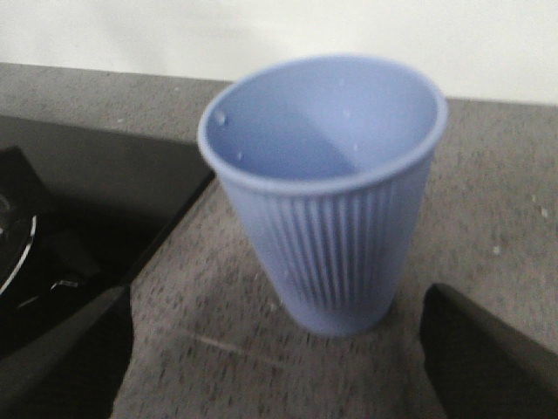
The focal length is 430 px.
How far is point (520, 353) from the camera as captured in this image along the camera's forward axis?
7.9 centimetres

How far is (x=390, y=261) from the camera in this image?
15.6 centimetres

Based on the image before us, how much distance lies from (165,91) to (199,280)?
0.772 ft

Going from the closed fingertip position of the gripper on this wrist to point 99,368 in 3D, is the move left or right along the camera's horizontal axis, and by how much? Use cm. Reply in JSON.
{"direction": "left", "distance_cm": 4.0}

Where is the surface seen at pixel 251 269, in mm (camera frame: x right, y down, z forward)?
(-17, 38, 236)

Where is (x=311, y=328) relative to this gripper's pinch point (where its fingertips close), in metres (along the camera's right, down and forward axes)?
(0.013, 0.028, 0.081)

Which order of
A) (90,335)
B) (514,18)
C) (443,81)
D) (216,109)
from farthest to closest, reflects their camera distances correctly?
(443,81) → (514,18) → (216,109) → (90,335)

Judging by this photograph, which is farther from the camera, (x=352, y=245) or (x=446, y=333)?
(x=352, y=245)

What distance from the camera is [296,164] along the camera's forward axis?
0.190 metres

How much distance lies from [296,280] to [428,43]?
23.2 centimetres

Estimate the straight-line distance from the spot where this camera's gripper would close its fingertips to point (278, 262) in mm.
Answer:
38

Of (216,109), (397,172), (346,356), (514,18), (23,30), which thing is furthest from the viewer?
(23,30)

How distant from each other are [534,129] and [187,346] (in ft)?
0.849

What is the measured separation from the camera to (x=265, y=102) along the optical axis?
0.576 ft

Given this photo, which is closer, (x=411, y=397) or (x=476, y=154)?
(x=411, y=397)

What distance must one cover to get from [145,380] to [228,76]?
285 millimetres

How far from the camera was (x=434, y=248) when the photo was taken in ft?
0.751

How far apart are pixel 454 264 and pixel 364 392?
0.082 meters

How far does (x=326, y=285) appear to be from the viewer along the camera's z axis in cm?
15.5

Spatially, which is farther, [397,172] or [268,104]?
[268,104]

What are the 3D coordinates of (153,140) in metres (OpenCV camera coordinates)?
(-0.101, -0.047, 0.336)

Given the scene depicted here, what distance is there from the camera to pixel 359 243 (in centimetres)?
13.5

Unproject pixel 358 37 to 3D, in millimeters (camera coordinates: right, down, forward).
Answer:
(58, -124, 328)

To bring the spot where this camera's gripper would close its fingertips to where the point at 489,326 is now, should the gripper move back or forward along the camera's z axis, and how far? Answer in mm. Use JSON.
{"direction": "back", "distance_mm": 27}

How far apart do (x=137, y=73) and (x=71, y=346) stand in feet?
1.343

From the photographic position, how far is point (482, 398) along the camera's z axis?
87mm

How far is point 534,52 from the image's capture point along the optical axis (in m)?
0.290
